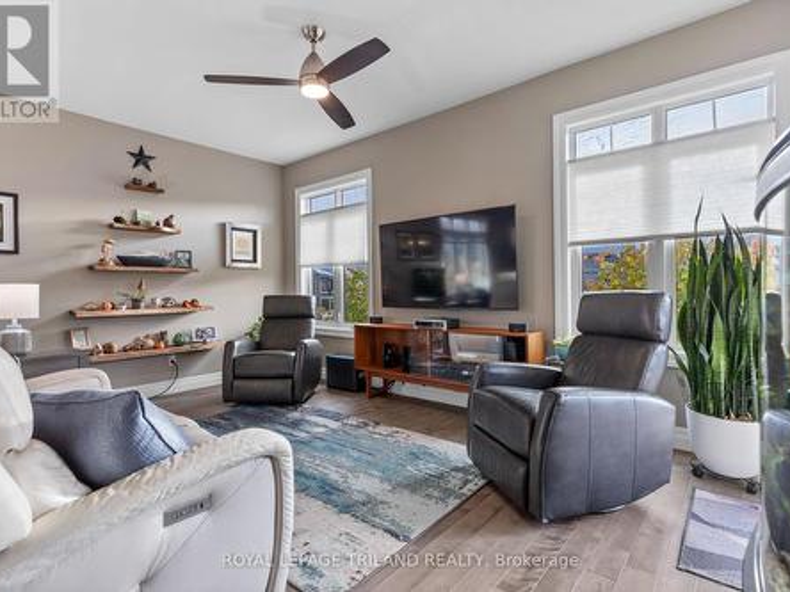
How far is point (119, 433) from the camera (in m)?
0.967
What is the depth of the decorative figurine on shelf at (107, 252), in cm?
387.6
